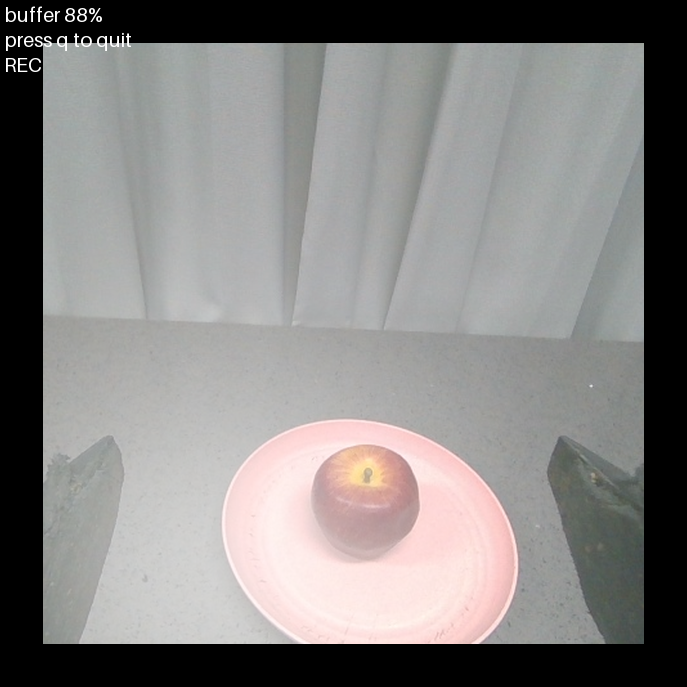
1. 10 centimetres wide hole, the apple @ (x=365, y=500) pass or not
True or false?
True
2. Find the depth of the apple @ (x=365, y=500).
Roughly 36.0 centimetres from the viewpoint.
